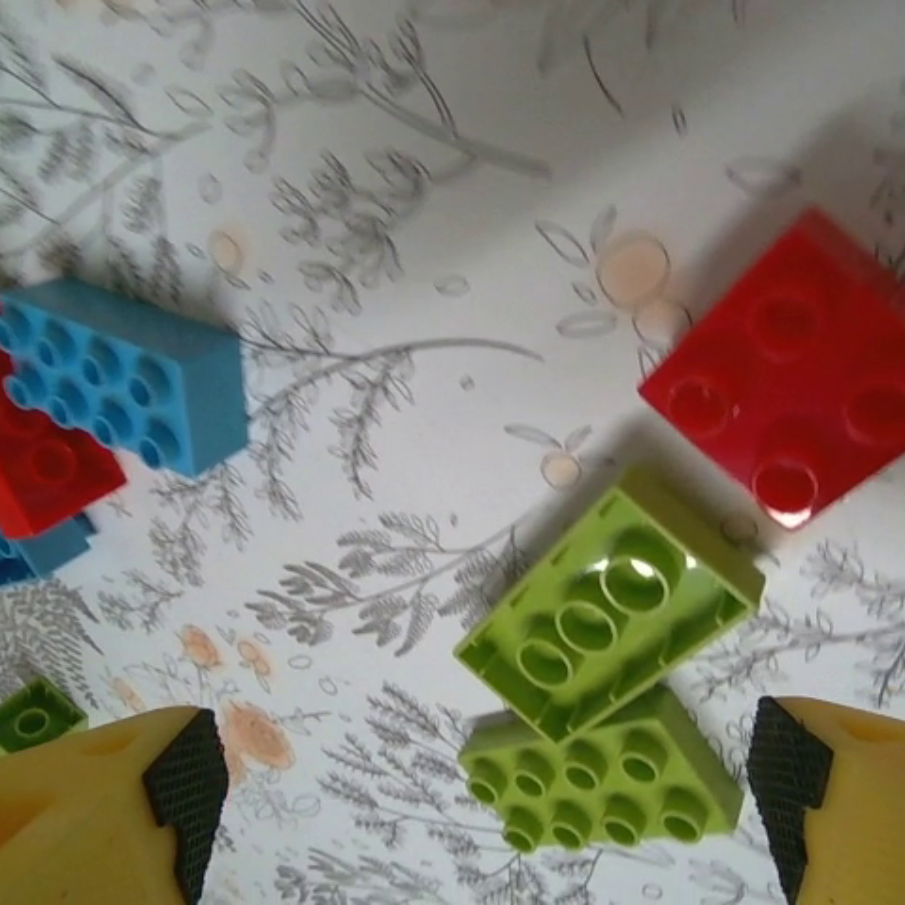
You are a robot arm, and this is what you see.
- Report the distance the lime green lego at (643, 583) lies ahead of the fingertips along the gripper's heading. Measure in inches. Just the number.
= 1.7
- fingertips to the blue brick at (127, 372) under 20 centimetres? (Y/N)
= Y
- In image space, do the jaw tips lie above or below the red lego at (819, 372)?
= below
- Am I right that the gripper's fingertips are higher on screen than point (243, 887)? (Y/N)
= Y
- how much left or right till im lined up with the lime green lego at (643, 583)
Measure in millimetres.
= 30 to the right
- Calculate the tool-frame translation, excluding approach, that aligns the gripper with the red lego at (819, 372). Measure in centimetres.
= 4.3 to the right, 4.1 up
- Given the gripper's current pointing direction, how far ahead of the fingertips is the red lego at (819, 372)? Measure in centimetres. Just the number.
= 2.0
